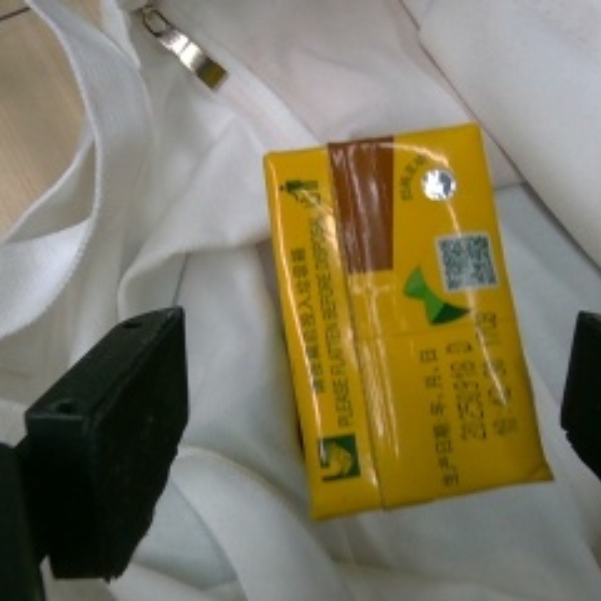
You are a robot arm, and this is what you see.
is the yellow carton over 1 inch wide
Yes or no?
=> Yes.
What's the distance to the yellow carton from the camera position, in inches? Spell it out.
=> Three inches.
